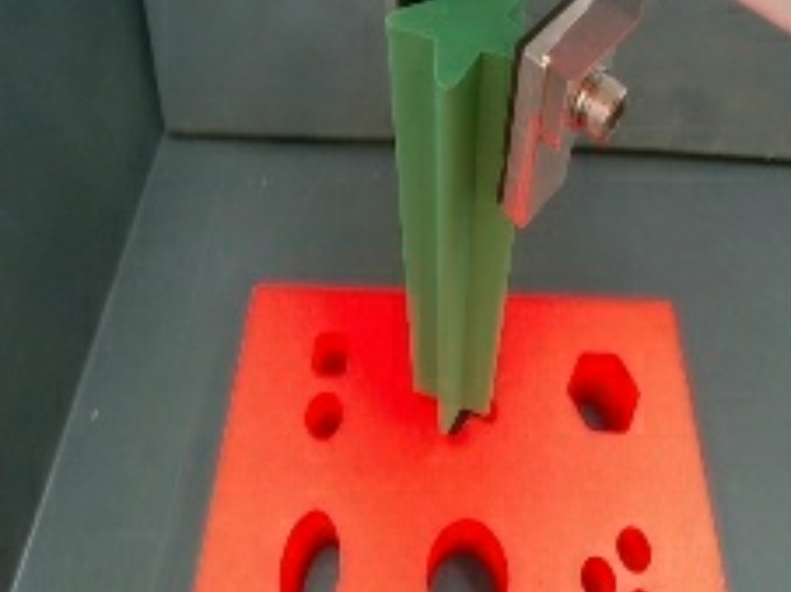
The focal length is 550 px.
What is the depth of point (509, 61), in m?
0.122
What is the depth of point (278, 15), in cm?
39.7
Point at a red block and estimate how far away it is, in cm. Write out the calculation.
Location: (600, 544)
Edge pixels: (218, 486), (705, 486)
Span in pixels = 705 - 218 = 487 px
Actual span ≈ 22.8 cm
Distance from the camera = focal length * actual span / span in pixels = 550 * 22.8 / 487 = 25.7 cm
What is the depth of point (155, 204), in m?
0.391
